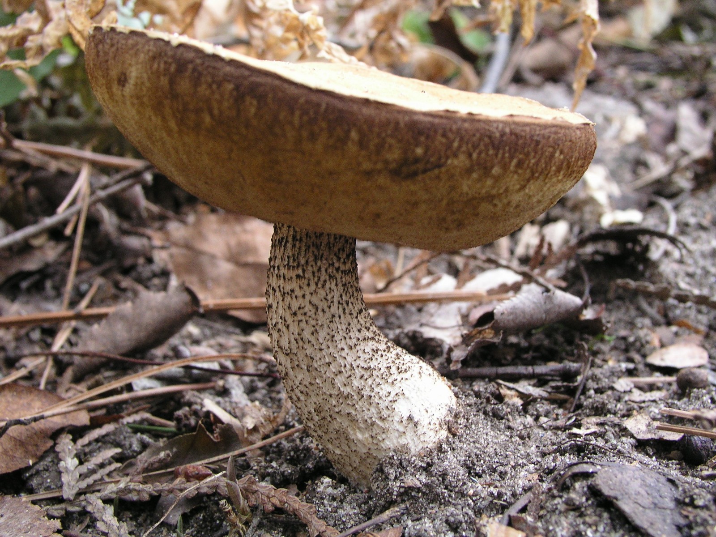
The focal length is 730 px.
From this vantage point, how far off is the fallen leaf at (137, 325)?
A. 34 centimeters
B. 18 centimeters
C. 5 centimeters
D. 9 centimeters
B
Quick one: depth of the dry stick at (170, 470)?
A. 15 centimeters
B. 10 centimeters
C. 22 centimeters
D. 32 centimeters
A
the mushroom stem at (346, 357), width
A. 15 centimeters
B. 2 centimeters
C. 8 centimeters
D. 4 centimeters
B
